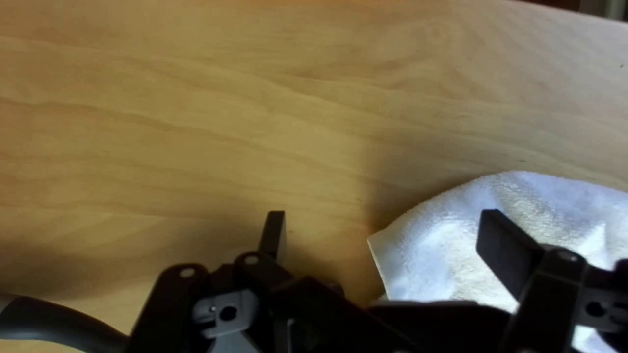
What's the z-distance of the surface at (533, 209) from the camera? 8.1 inches
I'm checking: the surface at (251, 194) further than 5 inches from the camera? yes
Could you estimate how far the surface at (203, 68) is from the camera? 7.4 inches
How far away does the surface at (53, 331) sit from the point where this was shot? 7.1 inches
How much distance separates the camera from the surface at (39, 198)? 7.5 inches
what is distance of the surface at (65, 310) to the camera 7.4 inches
